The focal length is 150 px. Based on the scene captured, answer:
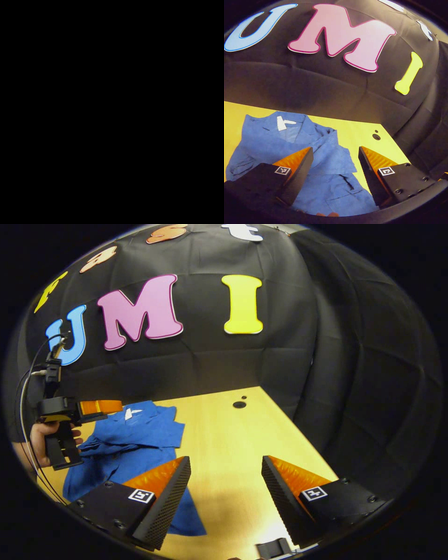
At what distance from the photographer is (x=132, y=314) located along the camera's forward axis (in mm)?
418

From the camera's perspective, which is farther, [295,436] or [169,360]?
[169,360]

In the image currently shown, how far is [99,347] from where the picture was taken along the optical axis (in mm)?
447

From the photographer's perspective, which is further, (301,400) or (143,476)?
(301,400)

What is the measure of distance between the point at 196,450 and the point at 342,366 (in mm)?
693

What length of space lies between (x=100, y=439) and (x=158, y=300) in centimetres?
62.6

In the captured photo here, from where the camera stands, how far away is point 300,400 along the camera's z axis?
79.3 centimetres

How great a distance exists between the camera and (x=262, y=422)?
1.532 ft

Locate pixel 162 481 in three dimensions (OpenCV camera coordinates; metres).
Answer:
(-0.046, 0.077, 0.088)

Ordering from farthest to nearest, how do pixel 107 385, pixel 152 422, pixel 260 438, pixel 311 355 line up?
pixel 311 355
pixel 107 385
pixel 152 422
pixel 260 438

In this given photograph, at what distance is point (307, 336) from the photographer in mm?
606

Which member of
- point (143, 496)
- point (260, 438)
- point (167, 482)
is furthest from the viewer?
point (260, 438)

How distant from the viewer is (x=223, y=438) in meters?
0.413

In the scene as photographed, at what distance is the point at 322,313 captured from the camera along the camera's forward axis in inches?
19.85

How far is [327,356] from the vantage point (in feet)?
1.856

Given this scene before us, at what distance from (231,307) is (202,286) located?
15.0 cm

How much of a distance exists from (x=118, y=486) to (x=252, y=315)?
2.137 feet

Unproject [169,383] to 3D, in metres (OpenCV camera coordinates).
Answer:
(-0.240, -0.047, 0.630)

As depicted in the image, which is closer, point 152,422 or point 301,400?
point 152,422

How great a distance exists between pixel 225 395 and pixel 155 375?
0.325 meters

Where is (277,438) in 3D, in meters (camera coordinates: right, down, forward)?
(0.155, 0.150, 0.387)

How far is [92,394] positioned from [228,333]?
2.474ft

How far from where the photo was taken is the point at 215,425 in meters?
0.474
